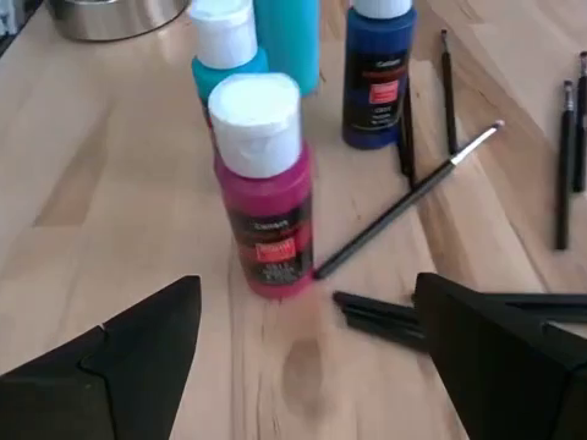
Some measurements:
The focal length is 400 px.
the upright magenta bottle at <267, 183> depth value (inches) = 5.0
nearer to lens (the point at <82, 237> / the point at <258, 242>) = point at <258, 242>
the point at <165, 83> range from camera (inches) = 11.8
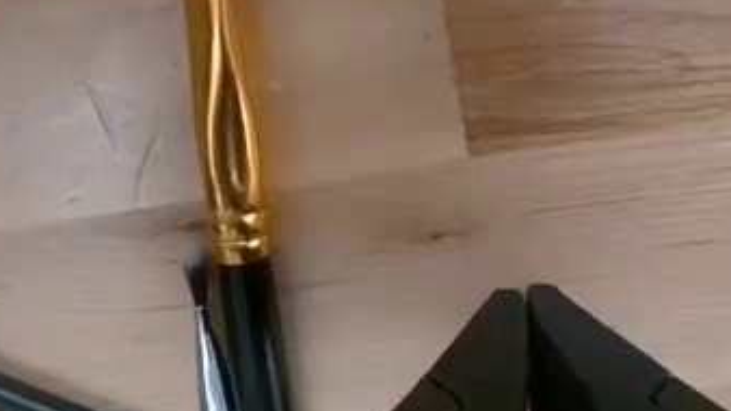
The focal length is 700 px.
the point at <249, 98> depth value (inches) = 3.4
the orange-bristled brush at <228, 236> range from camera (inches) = 3.5
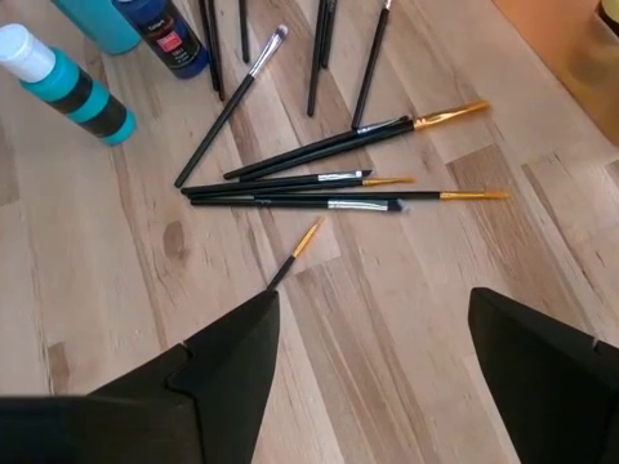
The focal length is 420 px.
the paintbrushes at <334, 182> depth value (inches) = 11.5
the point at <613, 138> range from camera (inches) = 9.9
